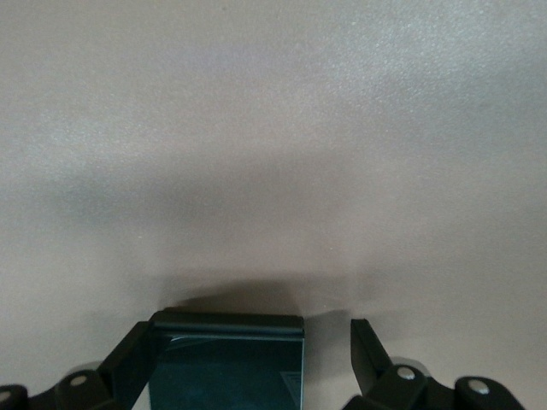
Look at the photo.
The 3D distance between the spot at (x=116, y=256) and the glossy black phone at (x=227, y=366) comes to 7 cm.
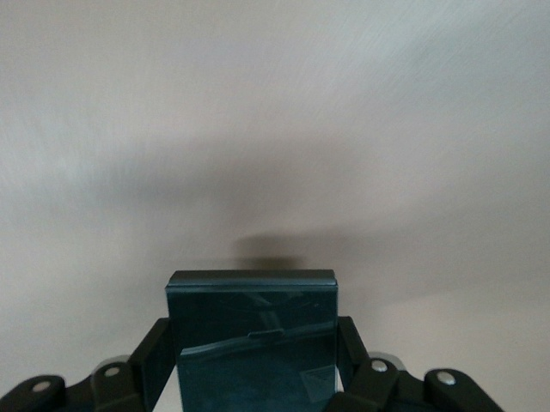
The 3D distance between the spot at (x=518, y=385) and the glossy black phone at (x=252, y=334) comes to 17 cm.
